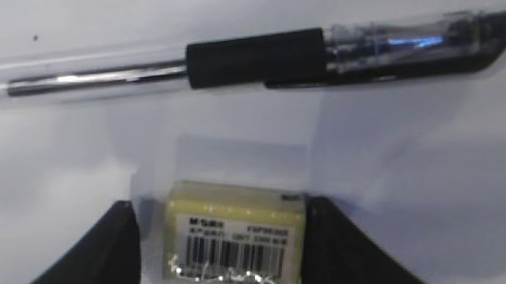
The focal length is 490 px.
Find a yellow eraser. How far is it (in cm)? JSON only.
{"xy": [235, 238], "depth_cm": 10.7}
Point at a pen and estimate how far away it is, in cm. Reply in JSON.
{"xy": [250, 62], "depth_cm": 10.1}
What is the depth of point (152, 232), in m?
0.122
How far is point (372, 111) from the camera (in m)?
0.109
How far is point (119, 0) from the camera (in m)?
0.108
